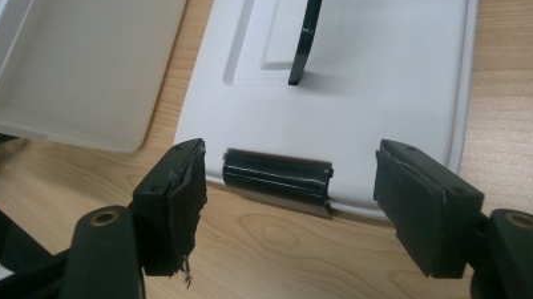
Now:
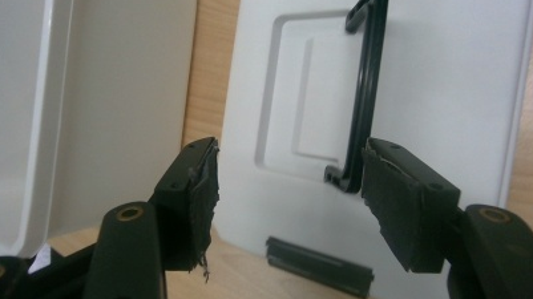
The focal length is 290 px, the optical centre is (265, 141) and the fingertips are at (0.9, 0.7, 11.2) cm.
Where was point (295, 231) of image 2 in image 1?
[254, 139]
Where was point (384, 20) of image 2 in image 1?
out of view
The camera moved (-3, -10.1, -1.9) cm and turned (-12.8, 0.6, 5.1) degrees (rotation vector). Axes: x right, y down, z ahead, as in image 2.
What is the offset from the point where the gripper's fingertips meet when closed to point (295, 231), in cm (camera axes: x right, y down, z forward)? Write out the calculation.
Match in image 1: (254, 139)
Lens distortion: small
With the camera's turn undone = (254, 139) rotated by (12.8, -0.6, -5.1) degrees = (248, 74)
Disparity in y = 74 - 231 = -157 px
Pixels from centre = 74 - 141 = -67 px
Depth = (focal length * move down - pixels from centre * move ahead) / disparity = (290 * (-10.1) - (-67) * (-1.9)) / (-157) = (-2929 - 127.3) / (-157) = -3056.3 / (-157) = 19.5 cm
Right of the camera = (x - centre x) * depth / focal length = (295 - 265) * 19.5 / 290 = 2.0 cm
Down from the camera = (y - centre y) * depth / focal length = (231 - 141) * 19.5 / 290 = 6.1 cm
From the fingertips = (right, down, depth) - fingertips = (2.0, 6.1, 19.5) - (0.9, 0.7, 11.2) = (1.1, 5.4, 8.3) cm
Between the fingers? no
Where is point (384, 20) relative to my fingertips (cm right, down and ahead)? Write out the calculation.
Match in image 1: out of view, so can't triangulate
Depth ~ 13.7 cm
Right of the camera = (x - centre x) * depth / focal length = (384 - 265) * 13.7 / 290 = 5.6 cm
Down from the camera = (y - centre y) * depth / focal length = (20 - 141) * 13.7 / 290 = -5.7 cm
From the fingertips = (right, down, depth) - fingertips = (5.6, -5.7, 13.7) - (0.9, 0.7, 11.2) = (4.7, -6.4, 2.5) cm
Between the fingers? no
